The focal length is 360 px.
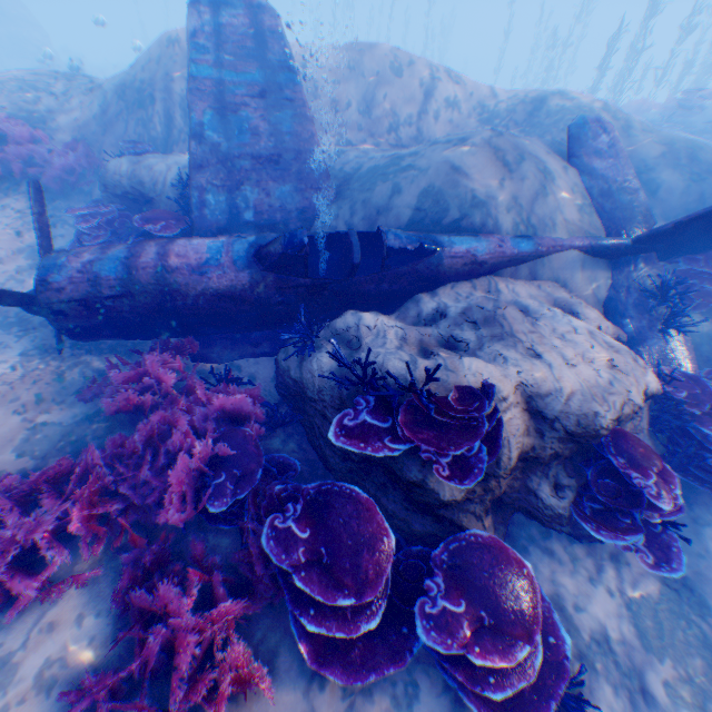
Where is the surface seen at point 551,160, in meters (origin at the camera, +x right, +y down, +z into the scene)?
(3.26, -3.26, 5.95)

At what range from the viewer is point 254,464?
414 centimetres

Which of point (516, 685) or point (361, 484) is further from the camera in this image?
point (361, 484)

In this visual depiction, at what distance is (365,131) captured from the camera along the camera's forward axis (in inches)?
345

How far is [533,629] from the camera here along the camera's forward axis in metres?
3.07

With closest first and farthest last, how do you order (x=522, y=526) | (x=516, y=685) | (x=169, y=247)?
(x=516, y=685) < (x=522, y=526) < (x=169, y=247)

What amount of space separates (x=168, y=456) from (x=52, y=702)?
6.71ft

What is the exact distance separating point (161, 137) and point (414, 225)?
7946 millimetres

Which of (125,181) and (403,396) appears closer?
(403,396)

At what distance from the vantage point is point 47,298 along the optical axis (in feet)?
15.7

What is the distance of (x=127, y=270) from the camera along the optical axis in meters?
4.78

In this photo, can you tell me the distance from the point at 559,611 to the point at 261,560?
132 inches

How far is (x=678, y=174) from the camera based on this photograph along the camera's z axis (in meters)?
7.57

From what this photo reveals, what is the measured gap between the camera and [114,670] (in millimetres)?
2832

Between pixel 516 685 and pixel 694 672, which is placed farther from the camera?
pixel 694 672

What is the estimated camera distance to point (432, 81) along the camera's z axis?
9055 mm

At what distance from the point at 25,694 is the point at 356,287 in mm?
5030

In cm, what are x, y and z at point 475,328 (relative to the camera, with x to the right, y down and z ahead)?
(143, -33, 427)

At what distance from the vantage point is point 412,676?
337 cm

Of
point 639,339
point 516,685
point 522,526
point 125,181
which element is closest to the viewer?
point 516,685

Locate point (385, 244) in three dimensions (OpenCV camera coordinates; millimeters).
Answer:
(394, -1494, 4758)

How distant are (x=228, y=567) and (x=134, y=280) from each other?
377 centimetres

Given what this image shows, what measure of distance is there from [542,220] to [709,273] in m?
3.43
